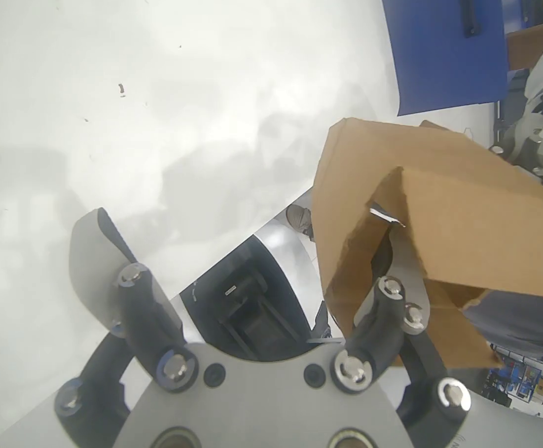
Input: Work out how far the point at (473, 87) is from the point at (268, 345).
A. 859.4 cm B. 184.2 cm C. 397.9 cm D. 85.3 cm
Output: D.
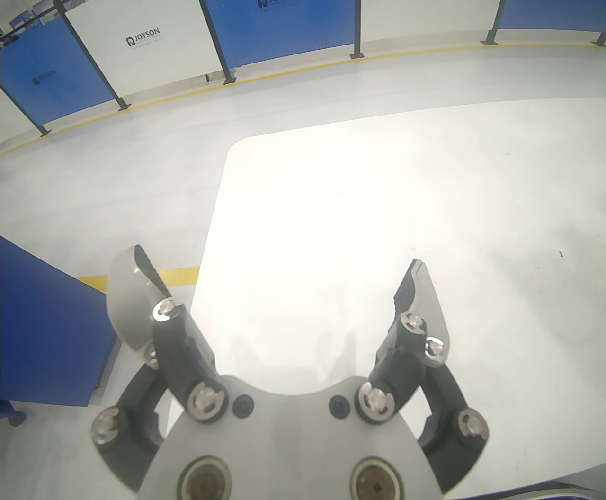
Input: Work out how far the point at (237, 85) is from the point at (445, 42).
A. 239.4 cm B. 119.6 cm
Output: A.
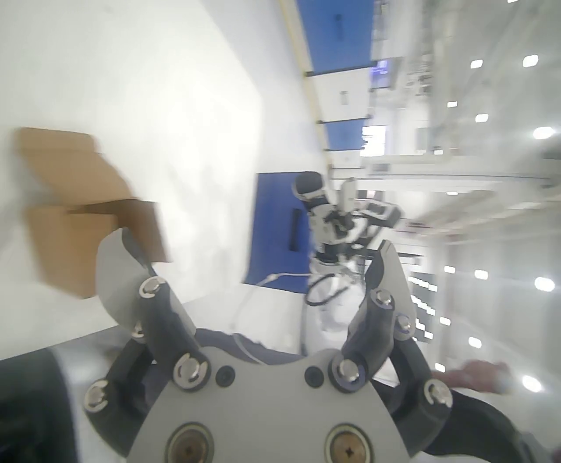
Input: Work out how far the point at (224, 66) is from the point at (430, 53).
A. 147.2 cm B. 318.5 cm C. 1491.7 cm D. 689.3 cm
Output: D.
